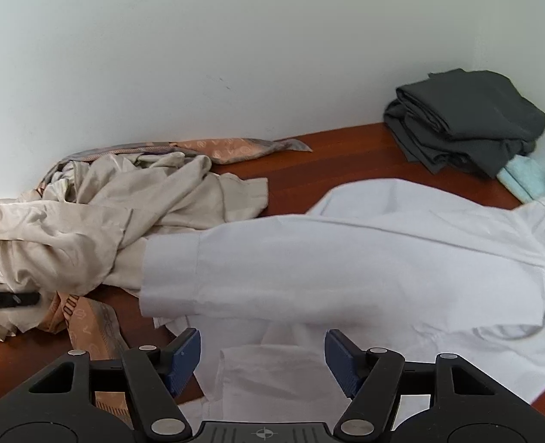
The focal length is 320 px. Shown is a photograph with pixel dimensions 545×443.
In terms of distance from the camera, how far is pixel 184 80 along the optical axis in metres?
0.505

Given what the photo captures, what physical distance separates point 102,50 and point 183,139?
0.753ft

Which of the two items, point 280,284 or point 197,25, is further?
point 197,25

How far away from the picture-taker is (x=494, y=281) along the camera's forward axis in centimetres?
29.4

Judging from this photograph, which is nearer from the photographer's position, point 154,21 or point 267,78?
point 154,21

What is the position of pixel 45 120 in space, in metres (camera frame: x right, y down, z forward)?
(-0.398, -0.192, 0.448)

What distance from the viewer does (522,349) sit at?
0.833 feet

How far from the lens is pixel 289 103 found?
59.5 centimetres

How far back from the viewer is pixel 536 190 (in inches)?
17.66

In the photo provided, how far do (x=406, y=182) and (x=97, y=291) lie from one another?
0.458 meters

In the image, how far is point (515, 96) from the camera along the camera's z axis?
1.648 ft

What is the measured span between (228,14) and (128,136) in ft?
0.910

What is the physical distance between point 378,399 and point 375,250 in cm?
27.8

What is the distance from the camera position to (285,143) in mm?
599

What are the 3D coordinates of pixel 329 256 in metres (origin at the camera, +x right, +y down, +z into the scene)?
(0.059, 0.035, 0.331)

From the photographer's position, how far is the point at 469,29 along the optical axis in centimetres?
56.6

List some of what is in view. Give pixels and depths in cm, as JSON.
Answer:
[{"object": "white shirt", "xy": [376, 268], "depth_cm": 31.9}]

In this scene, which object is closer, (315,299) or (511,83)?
(315,299)
